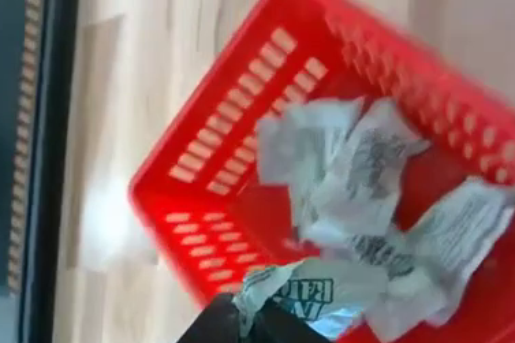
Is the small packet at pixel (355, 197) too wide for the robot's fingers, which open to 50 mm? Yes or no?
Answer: No.
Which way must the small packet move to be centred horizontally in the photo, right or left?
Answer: left
